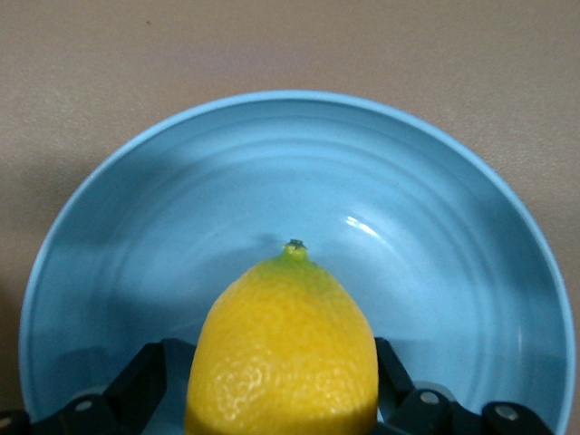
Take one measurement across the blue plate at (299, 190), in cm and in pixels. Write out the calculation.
Actual size ≈ 17.8 cm
Opposite edges: (40, 251), (557, 266)
Size in pixels = √((557 - 40)² + (266 - 251)²) = 517 px
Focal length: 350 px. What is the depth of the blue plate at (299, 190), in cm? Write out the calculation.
Depth = focal length · actual size / size in pixels = 350 · 17.8 / 517 = 12.1 cm
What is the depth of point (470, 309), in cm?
13.3
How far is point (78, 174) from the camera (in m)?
0.14
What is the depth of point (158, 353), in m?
0.14
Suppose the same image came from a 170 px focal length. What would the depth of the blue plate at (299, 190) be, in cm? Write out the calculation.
Depth = focal length · actual size / size in pixels = 170 · 17.8 / 517 = 5.9 cm
